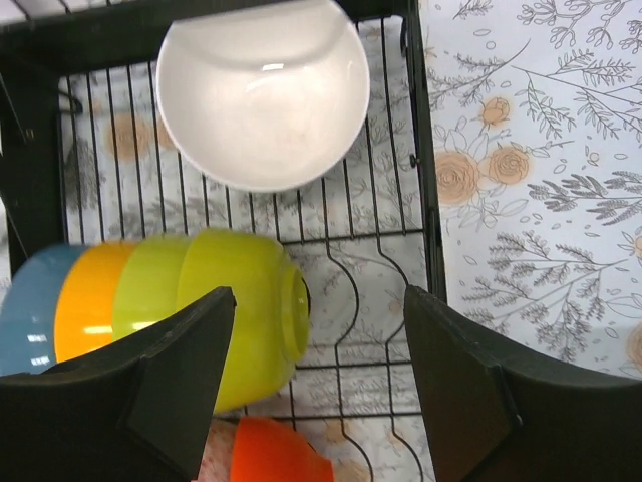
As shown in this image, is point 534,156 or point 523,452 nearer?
point 523,452

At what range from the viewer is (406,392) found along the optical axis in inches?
11.48

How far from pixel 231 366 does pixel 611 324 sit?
10.05 inches

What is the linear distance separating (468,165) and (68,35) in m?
0.281

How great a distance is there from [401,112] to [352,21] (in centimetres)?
7.1

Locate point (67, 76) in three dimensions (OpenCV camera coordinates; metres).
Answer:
(-0.201, -0.134, 0.309)

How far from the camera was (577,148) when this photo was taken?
27.1 cm

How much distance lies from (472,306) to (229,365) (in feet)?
0.586

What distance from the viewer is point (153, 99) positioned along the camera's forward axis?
31.8 cm

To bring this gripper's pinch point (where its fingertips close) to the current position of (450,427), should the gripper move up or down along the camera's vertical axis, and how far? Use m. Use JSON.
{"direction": "down", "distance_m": 0.026}

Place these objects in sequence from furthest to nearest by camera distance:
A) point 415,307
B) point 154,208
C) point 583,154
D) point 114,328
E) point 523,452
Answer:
1. point 154,208
2. point 583,154
3. point 114,328
4. point 415,307
5. point 523,452

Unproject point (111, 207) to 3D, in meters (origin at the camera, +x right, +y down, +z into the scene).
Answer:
(-0.175, -0.032, 0.328)

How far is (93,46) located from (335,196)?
19.6 cm

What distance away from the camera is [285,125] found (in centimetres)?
29.2

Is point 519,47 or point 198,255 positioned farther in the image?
point 519,47

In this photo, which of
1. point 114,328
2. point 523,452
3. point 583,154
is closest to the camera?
point 523,452

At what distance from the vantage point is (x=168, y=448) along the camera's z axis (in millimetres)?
88

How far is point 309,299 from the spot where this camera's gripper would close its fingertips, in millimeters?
153

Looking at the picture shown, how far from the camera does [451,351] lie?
96 millimetres

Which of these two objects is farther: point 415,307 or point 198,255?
point 198,255

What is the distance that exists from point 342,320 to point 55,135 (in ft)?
0.873

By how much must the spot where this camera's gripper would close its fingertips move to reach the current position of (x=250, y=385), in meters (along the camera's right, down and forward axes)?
(-0.036, 0.055, 0.060)

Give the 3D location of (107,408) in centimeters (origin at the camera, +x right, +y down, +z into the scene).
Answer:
(-3.5, 2.7, 6.4)

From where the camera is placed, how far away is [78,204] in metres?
0.333

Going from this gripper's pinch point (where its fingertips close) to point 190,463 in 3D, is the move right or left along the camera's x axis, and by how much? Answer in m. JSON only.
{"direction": "left", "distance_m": 0.033}

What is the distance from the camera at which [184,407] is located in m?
0.098

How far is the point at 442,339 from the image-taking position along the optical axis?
10.3 cm
